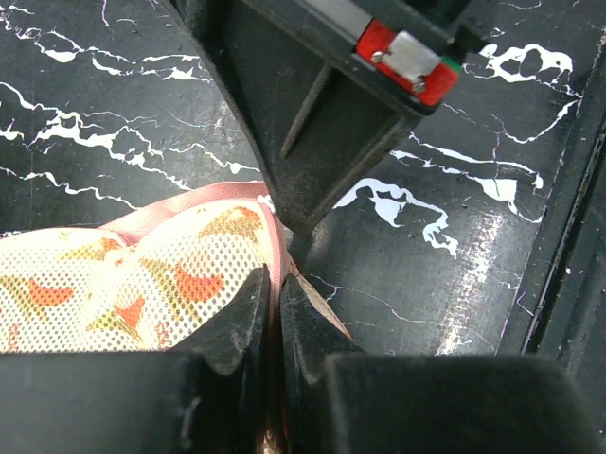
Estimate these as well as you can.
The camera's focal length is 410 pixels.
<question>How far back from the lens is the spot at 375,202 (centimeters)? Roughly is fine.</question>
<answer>Depth: 24 cm.</answer>
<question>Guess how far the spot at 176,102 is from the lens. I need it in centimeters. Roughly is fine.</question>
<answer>That's 27 cm.</answer>
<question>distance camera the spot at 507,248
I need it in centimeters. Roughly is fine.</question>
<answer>Somewhere near 23 cm.</answer>
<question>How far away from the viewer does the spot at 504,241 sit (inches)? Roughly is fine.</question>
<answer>It's roughly 9 in from the lens.</answer>
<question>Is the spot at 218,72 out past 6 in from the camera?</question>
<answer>no</answer>
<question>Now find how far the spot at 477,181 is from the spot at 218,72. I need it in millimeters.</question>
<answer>170 mm</answer>
